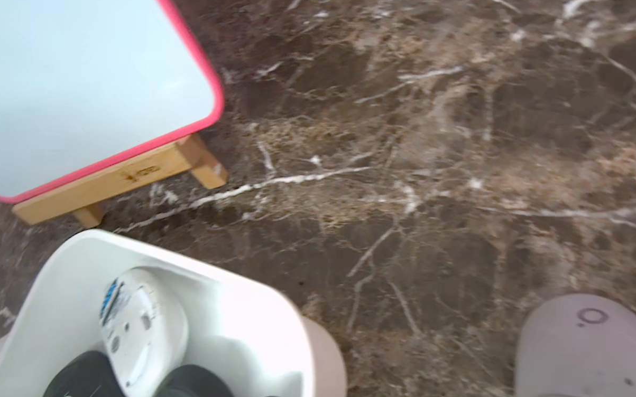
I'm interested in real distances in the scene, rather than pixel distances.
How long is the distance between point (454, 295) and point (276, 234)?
0.141m

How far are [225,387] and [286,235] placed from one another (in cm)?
10.6

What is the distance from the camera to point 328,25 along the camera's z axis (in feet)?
1.127

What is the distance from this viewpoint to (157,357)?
0.786ft

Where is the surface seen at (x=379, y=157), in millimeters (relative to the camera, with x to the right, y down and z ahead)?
(47, -27, 261)

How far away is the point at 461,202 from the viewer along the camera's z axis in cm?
21.6

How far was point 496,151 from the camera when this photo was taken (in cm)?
21.8

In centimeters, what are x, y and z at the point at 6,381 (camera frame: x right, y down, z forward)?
(-21.3, 12.0, 26.2)

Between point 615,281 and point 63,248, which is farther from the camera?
point 63,248

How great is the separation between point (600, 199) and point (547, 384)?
0.343 ft

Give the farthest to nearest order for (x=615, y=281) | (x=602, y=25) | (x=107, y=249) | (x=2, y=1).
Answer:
(x=107, y=249)
(x=2, y=1)
(x=602, y=25)
(x=615, y=281)

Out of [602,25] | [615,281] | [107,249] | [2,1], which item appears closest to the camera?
[615,281]

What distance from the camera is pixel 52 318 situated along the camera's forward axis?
0.931 feet

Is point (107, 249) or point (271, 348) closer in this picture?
point (271, 348)

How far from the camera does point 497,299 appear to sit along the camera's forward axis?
0.602 feet

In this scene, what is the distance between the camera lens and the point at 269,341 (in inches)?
9.61

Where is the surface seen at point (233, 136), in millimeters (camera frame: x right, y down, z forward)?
(-74, -50, 346)

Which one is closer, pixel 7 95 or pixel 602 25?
pixel 602 25

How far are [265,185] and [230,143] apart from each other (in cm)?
6.5

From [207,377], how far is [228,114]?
0.744 ft

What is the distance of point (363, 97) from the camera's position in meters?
0.290

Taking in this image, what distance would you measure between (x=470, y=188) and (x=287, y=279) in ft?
0.457

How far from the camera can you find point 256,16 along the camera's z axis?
0.403 meters
